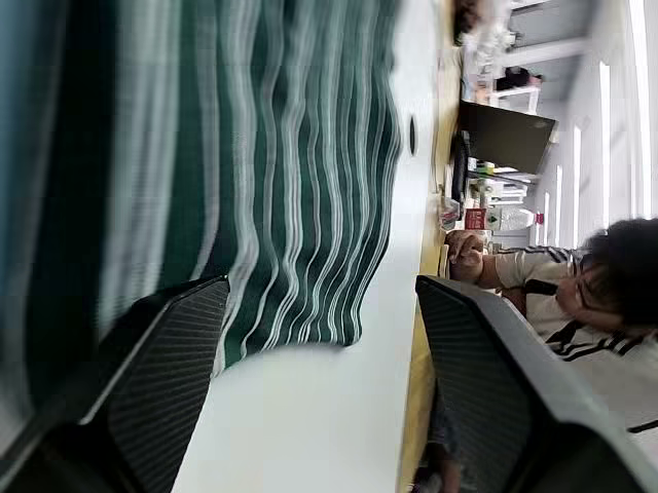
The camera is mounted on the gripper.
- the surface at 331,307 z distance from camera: 22.0 cm
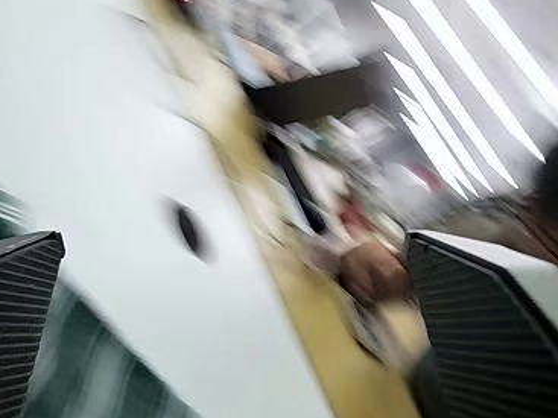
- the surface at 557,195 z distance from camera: 60.3 cm
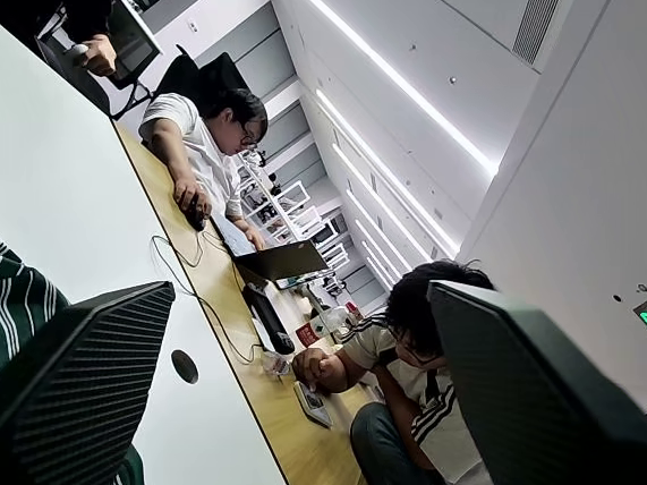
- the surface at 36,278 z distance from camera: 27.2 cm
